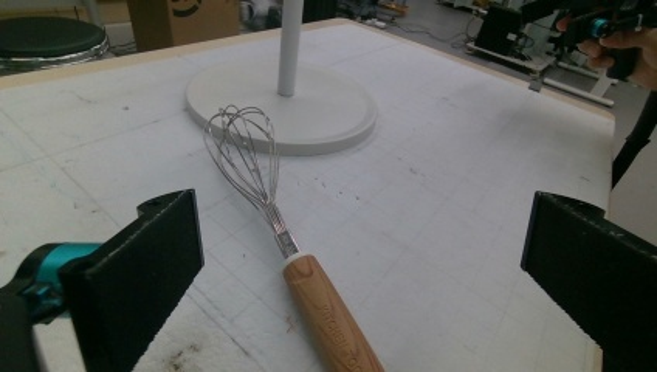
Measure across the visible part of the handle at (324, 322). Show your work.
Real span: about 2.2 cm
Edges: (311, 330), (347, 309)
Apparent span = sqrt((347 - 311)^2 + (330 - 309)^2) = 42 px
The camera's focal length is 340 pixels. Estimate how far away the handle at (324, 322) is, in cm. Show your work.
Depth = focal length * real span / apparent span = 340 * 2.2 / 42 = 17.8 cm
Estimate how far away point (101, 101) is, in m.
0.330
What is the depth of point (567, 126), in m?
0.480
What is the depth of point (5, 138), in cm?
26.5
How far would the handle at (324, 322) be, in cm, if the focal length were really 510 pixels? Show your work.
Depth = focal length * real span / apparent span = 510 * 2.2 / 42 = 26.7 cm
